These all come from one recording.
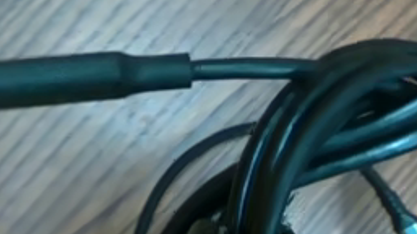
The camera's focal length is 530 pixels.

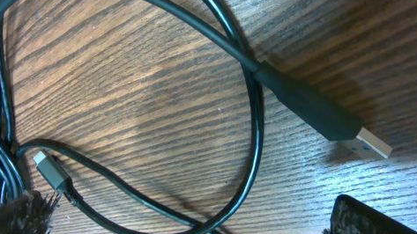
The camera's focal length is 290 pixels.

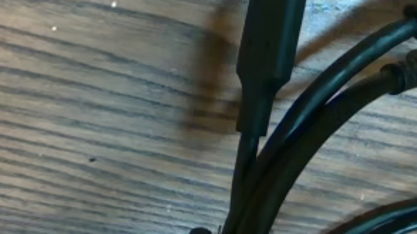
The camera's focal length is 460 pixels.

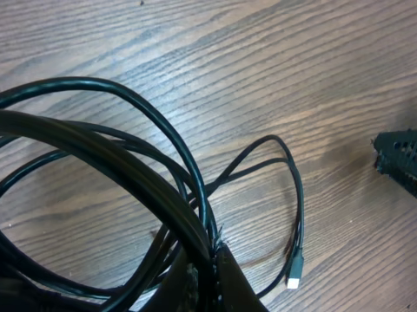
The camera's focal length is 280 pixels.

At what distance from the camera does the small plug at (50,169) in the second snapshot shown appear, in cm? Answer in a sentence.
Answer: I'd estimate 17.1 centimetres.
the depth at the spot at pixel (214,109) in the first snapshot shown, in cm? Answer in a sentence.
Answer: The depth is 23.7 centimetres.
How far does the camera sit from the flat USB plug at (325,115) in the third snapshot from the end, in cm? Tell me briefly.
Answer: 9.3 centimetres.
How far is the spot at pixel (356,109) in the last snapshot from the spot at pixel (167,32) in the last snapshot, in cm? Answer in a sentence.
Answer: It's about 22.5 centimetres.
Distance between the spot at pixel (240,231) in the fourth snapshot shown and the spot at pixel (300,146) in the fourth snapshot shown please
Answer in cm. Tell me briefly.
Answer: Around 11.0 centimetres, point to point.
